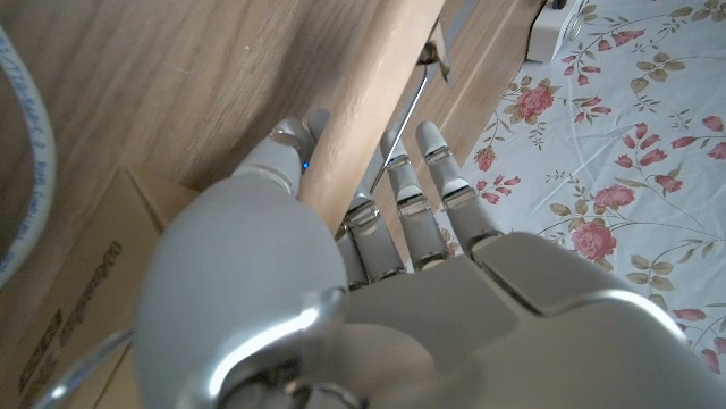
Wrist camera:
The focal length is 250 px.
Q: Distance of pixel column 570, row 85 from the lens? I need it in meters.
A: 0.442 m
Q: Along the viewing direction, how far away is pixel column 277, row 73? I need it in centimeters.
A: 14.8 cm
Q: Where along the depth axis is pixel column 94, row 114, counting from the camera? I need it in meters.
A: 0.101 m
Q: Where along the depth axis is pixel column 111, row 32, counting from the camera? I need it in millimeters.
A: 95 mm
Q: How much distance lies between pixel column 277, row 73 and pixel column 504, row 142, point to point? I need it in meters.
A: 0.454 m
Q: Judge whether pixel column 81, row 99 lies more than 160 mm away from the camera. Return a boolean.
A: False
